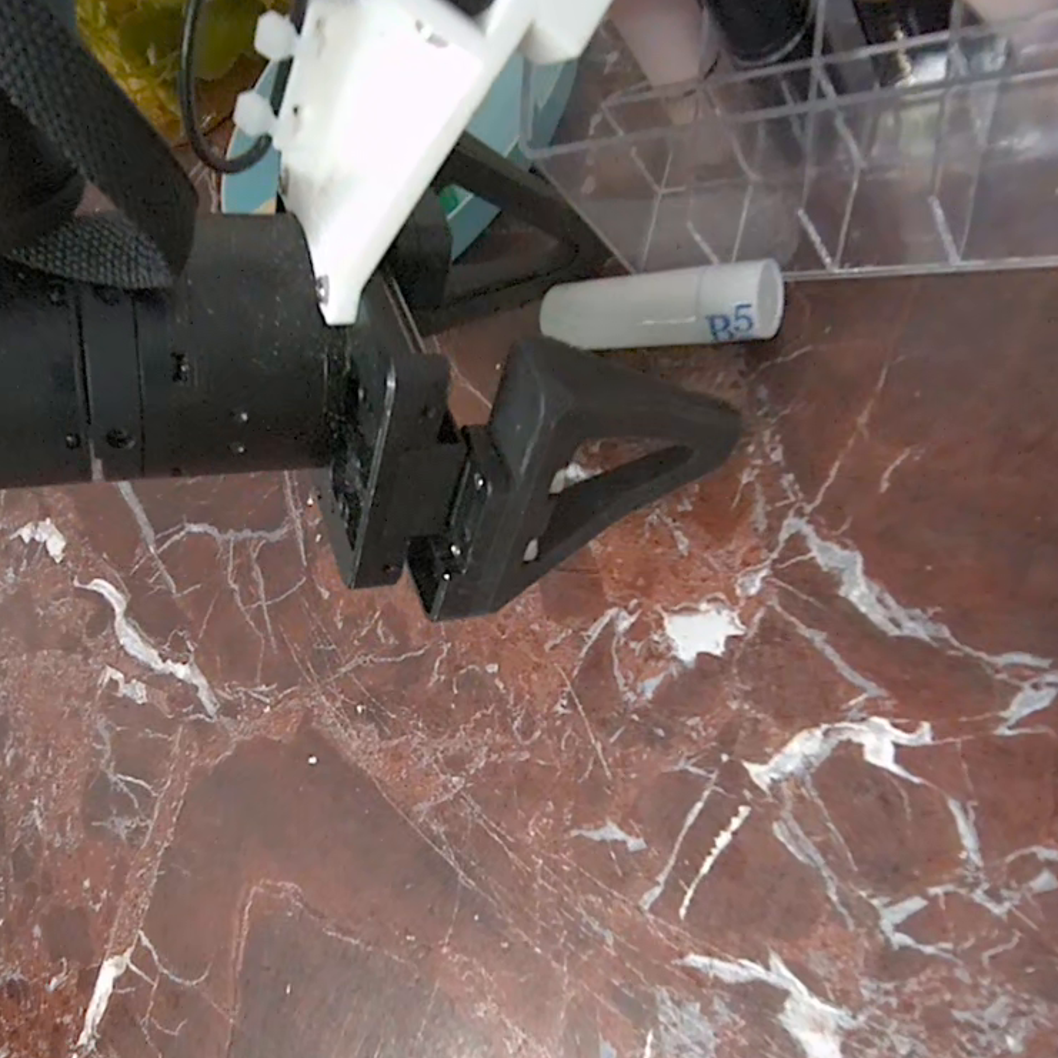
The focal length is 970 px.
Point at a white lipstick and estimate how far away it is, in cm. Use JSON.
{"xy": [668, 301], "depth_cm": 26.6}
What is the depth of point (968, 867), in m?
0.21
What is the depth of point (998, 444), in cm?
22.4
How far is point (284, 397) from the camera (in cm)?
21.5
